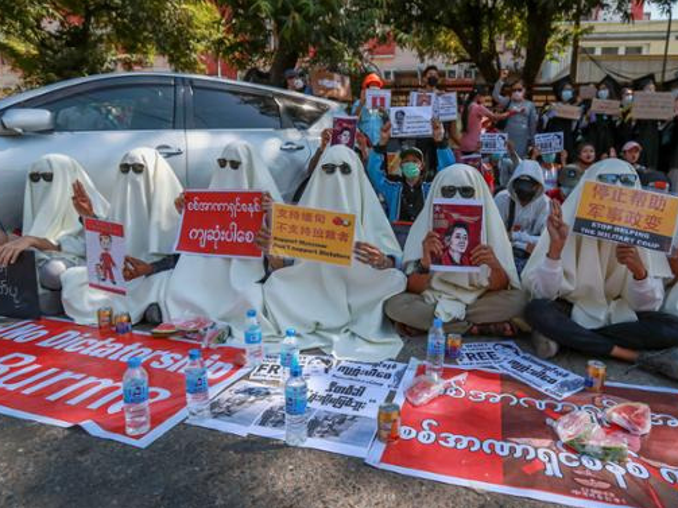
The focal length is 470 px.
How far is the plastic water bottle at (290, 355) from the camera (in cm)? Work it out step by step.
Endpoints: (287, 329), (284, 381)
True span: about 32.3 cm
Span in pixels = sqrt((287 - 284)^2 + (381 - 329)^2) = 52 px
Depth = focal length * true span / span in pixels = 470 * 32.3 / 52 = 291.9 cm
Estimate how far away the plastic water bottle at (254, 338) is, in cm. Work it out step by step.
Endpoints: (251, 308), (255, 367)
True span: about 37.0 cm
Span in pixels = sqrt((255 - 251)^2 + (367 - 308)^2) = 59 px
Depth = focal length * true span / span in pixels = 470 * 37.0 / 59 = 294.7 cm
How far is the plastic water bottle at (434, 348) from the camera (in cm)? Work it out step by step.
Endpoints: (438, 316), (433, 379)
True span: about 39.5 cm
Span in pixels = sqrt((438 - 433)^2 + (379 - 316)^2) = 63 px
Depth = focal length * true span / span in pixels = 470 * 39.5 / 63 = 294.7 cm
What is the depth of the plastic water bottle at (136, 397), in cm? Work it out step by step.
Endpoints: (134, 357), (137, 436)
True span: about 38.3 cm
Span in pixels = sqrt((137 - 134)^2 + (436 - 357)^2) = 79 px
Depth = focal length * true span / span in pixels = 470 * 38.3 / 79 = 227.9 cm
